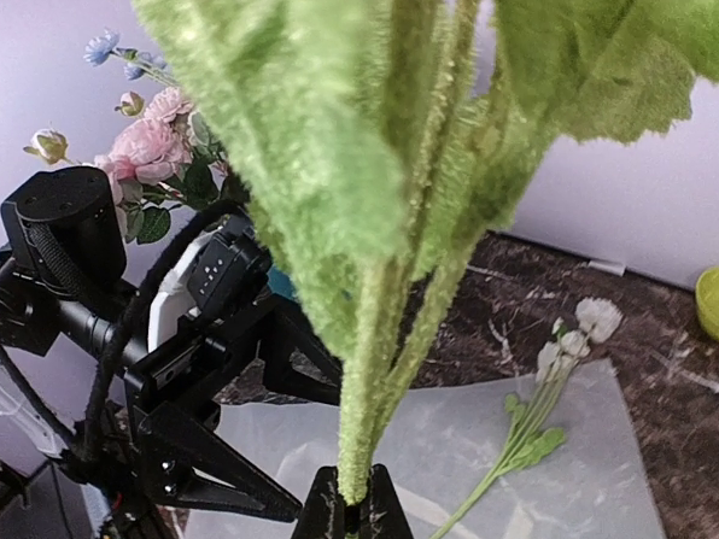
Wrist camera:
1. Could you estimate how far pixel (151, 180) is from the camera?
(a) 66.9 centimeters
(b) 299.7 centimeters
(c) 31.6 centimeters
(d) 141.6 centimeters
(c)
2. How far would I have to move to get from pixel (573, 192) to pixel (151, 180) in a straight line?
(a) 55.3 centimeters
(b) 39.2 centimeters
(a)
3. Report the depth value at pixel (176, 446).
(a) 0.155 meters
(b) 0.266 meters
(a)
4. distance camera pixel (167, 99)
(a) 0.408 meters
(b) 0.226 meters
(a)
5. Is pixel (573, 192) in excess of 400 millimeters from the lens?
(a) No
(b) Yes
(b)
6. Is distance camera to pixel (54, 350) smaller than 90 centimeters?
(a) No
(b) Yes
(b)
